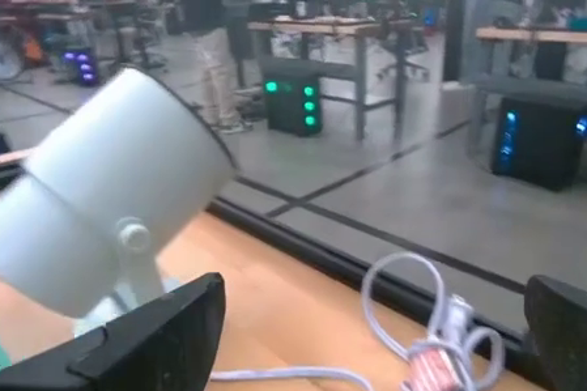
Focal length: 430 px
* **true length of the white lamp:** 15.3 cm
